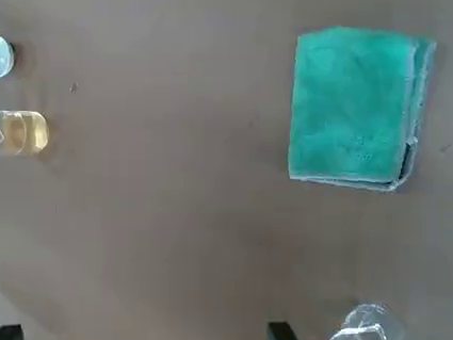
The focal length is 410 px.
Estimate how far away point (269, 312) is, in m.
0.482
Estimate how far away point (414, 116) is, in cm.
37.1
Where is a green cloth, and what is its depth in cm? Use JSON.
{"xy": [358, 78], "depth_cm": 38.3}
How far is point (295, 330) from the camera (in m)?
0.467
